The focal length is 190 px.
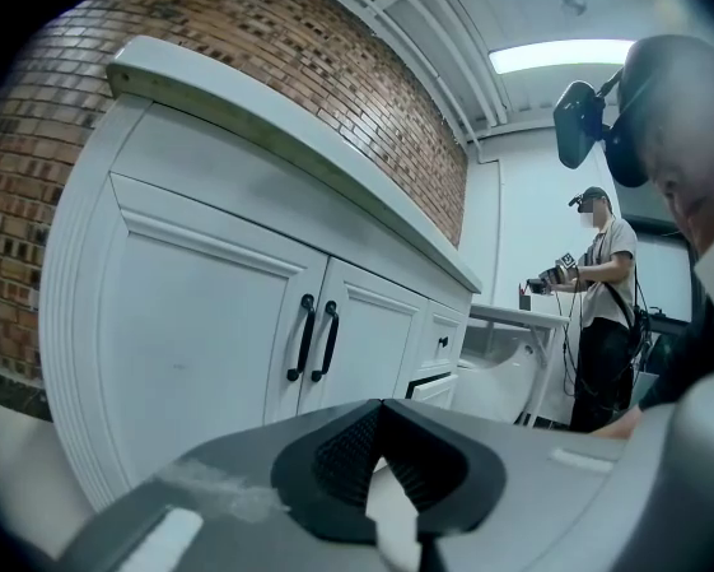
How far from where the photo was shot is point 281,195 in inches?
8.91

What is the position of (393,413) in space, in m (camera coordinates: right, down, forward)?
(0.018, 0.065, 0.085)

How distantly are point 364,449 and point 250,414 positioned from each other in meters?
0.22

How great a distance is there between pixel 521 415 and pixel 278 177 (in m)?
1.42

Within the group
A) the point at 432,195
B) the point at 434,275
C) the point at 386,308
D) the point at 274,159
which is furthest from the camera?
the point at 432,195

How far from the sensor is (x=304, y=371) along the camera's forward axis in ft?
0.86

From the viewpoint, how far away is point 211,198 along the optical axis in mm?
177

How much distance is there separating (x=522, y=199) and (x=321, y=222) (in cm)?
194.5

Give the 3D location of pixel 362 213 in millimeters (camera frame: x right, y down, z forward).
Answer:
(7, -120, 309)

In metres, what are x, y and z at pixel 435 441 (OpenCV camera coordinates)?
(0.030, 0.061, 0.058)

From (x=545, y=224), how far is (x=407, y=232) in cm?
166.3

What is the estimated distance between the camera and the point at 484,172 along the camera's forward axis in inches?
62.65

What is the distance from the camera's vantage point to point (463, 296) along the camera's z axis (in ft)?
2.05

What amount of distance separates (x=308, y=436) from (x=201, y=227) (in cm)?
22.0

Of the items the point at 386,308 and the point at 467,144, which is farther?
the point at 467,144

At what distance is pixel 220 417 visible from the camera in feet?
0.62

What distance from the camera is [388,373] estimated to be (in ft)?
1.27

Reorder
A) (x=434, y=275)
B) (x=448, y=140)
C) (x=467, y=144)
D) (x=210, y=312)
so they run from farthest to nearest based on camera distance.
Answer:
(x=467, y=144) > (x=448, y=140) > (x=434, y=275) > (x=210, y=312)

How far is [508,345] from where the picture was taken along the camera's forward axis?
36.79 inches

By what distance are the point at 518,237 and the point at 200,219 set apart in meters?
1.88

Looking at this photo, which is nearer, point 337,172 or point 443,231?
point 337,172

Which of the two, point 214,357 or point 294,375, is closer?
point 214,357

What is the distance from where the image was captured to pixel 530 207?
123.3 centimetres
